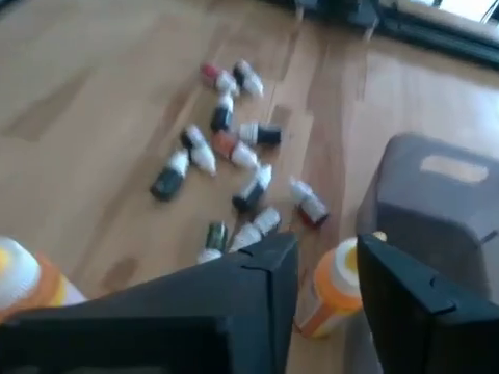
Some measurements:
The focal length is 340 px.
Prompt: Is the yellow-capped bottle at (x=332, y=289) positioned less than 20 centimeters from the arm's fingertips?
Response: yes

